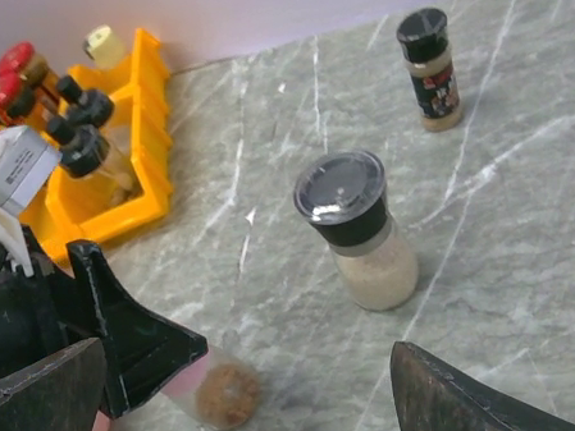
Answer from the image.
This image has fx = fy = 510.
Q: Please estimate the fingertips' distance from the small spice jar at x=421, y=32. Reply in plain English.
A: approx 37.2 cm
